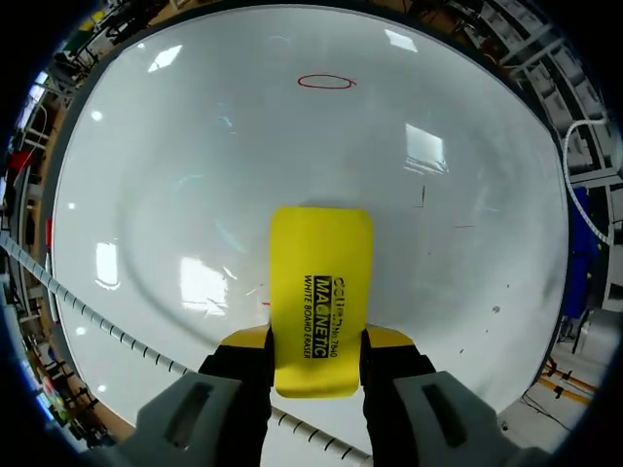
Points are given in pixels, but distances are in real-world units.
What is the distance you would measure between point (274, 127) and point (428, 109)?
13.0cm

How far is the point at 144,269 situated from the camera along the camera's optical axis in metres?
0.11

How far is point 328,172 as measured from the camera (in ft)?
0.41

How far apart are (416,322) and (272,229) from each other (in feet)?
0.39

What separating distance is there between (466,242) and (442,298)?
0.05 meters

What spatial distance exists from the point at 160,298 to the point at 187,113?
143 mm

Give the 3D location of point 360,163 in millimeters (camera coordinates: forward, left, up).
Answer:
(125, -28, 48)

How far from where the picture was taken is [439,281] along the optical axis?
12.9 centimetres

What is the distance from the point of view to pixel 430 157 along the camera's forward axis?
0.13m

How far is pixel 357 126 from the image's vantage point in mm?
125

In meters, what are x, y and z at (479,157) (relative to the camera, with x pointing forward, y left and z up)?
(0.134, -0.151, 0.075)

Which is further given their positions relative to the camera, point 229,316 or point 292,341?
point 229,316

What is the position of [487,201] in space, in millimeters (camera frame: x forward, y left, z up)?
(134, -152, 32)

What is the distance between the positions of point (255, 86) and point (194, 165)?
0.250 feet

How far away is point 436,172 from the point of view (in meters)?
0.13

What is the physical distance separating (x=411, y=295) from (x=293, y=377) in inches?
3.62

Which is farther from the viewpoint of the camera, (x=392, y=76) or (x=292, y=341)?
(x=392, y=76)

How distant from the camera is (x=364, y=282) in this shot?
8.9 centimetres

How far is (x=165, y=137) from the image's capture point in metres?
0.11

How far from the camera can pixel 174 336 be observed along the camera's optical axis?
11.3 centimetres

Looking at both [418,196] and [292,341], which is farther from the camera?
[418,196]
